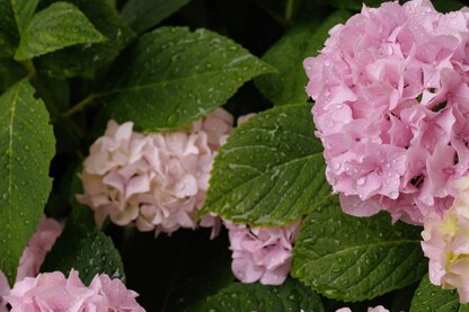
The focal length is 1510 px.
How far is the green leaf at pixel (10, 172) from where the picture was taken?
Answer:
Close to 109 centimetres.
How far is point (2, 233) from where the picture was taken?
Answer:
Close to 108 centimetres.
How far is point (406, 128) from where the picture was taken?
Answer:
Close to 96 centimetres.
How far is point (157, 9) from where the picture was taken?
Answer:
Close to 122 centimetres.
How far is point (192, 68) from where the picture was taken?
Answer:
Close to 116 centimetres.
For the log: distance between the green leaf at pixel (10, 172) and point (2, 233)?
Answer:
It comes to 5 centimetres.
